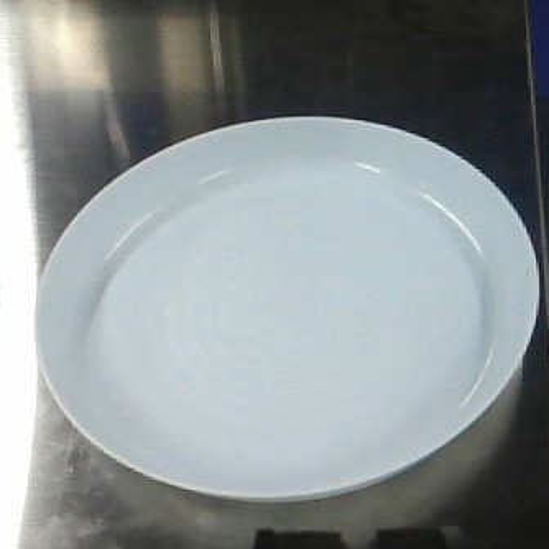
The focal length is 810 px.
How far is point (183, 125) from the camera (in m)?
0.396
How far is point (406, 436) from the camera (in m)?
0.278
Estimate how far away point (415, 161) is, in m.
0.351
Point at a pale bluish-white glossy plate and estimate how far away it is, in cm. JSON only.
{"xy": [293, 303], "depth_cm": 32.4}
